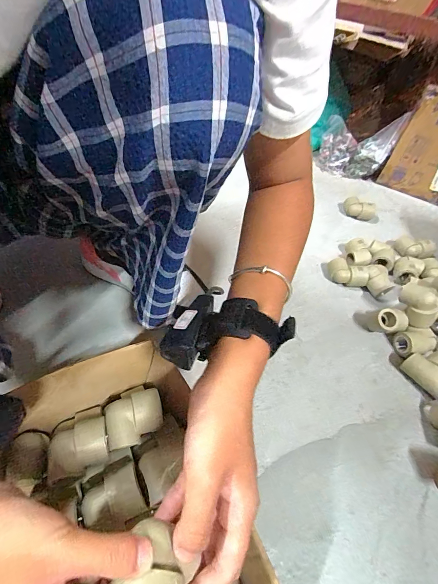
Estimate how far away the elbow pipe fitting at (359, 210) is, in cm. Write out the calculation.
Edge pixels: (342, 204), (376, 215)
Physical size ≈ 8.2 cm
Apparent size = √((376 - 342)² + (215 - 204)²) = 36 px
Focal length ≈ 320 px
Depth = focal length · physical size / apparent size = 320 · 8.2 / 36 = 72.9 cm
